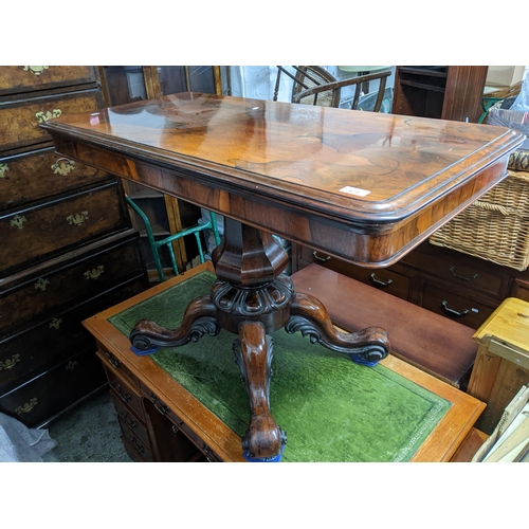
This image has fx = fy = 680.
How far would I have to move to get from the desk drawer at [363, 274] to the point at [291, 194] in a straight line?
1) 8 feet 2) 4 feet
2
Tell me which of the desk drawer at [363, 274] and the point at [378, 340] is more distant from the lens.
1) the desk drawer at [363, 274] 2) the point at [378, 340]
1
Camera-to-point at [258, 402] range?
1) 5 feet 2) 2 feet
1
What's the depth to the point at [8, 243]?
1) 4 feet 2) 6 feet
2
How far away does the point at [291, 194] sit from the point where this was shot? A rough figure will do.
4 feet.
